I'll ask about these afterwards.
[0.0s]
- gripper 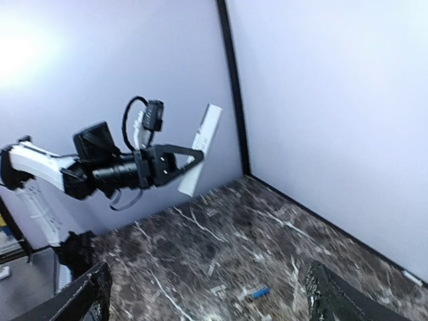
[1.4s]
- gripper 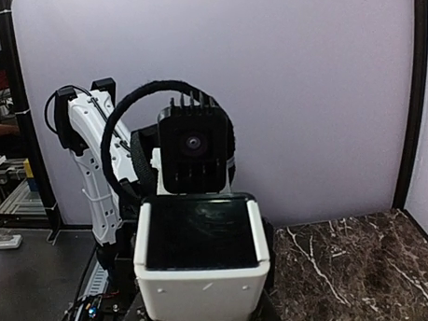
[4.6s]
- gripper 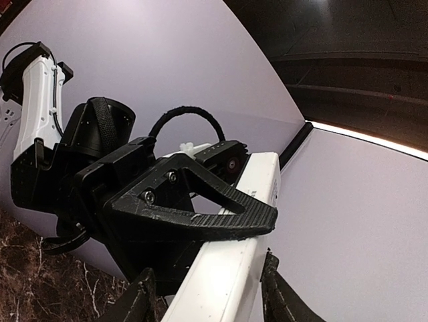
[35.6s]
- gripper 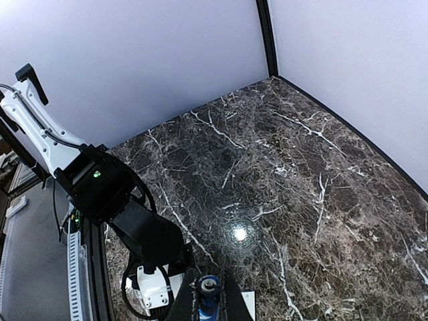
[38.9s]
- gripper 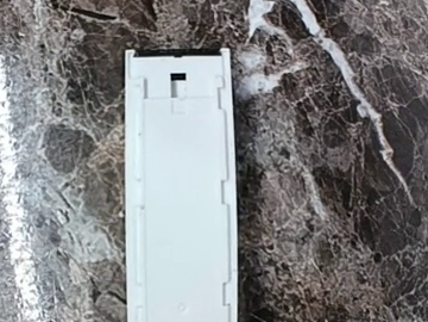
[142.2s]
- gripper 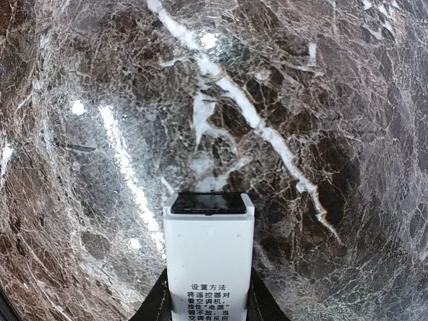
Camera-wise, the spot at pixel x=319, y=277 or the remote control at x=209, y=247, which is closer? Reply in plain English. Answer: Pretty sure it's the remote control at x=209, y=247.
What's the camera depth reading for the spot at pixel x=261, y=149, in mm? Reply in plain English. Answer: The depth is 90 millimetres.
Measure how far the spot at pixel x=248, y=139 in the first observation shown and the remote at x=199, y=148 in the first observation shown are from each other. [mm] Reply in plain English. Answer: It's about 632 millimetres.
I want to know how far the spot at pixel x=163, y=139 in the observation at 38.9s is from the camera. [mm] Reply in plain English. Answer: About 105 millimetres.
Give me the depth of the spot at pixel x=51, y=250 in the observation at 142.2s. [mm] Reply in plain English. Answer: 105 millimetres from the camera.
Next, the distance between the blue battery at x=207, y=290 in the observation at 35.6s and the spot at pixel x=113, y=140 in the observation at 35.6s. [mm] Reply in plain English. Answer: 811 millimetres or so.
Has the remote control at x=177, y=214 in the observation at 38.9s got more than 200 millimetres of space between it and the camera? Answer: no
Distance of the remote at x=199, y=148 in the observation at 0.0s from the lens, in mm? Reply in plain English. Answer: About 363 millimetres from the camera.
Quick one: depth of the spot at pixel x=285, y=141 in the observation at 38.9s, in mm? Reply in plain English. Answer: 133 millimetres.
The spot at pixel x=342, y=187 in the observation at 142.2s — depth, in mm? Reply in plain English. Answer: 89 millimetres, roughly.
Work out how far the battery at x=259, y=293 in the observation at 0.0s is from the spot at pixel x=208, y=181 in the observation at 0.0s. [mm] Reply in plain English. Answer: Roughly 566 millimetres in a straight line.
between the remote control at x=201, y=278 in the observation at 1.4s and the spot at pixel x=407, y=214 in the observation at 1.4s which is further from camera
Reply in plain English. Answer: The spot at pixel x=407, y=214 in the observation at 1.4s is farther.
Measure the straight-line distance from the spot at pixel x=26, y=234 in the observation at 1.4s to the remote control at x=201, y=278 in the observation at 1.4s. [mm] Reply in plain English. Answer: The distance is about 948 millimetres.
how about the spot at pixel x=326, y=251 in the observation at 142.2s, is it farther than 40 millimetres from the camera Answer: yes
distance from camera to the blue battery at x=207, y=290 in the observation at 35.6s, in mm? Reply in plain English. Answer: The camera is 80 millimetres from the blue battery at x=207, y=290 in the observation at 35.6s.
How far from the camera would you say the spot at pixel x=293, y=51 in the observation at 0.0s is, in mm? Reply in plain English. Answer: Estimated at 572 millimetres.
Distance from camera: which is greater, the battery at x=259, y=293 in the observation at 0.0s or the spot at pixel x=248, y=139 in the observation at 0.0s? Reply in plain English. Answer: The spot at pixel x=248, y=139 in the observation at 0.0s is the farther one.
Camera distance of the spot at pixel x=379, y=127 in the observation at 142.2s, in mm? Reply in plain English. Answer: That's 85 millimetres.
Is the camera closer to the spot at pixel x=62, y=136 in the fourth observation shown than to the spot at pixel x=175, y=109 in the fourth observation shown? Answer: yes
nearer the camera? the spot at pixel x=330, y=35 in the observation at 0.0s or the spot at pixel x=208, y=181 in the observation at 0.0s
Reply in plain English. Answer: The spot at pixel x=330, y=35 in the observation at 0.0s is nearer the lens.
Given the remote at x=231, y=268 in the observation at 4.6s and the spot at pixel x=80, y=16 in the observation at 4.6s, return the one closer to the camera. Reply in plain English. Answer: The nearer one is the remote at x=231, y=268 in the observation at 4.6s.
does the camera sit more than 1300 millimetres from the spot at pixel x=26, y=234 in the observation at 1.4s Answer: no
